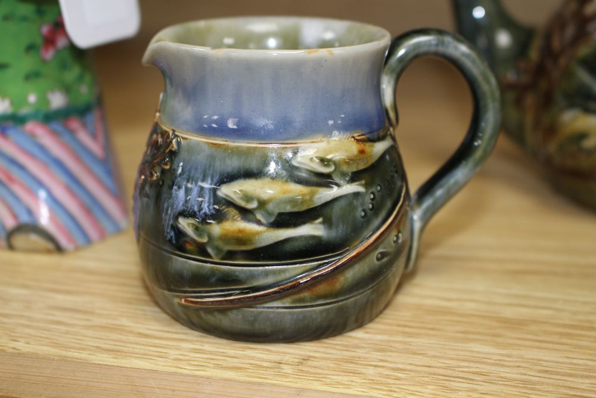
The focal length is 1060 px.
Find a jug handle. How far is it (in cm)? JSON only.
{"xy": [476, 129], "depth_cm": 34.7}
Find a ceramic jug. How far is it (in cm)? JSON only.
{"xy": [289, 172], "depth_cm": 30.6}
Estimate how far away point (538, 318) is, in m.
0.350
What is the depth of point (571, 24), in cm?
41.3
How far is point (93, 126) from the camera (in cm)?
40.1
